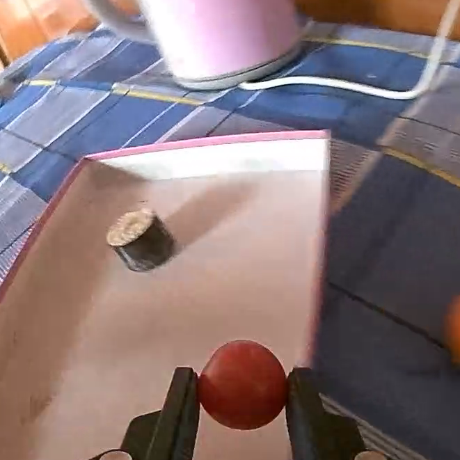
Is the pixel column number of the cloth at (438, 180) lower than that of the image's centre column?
no
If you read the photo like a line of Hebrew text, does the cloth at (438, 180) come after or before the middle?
before
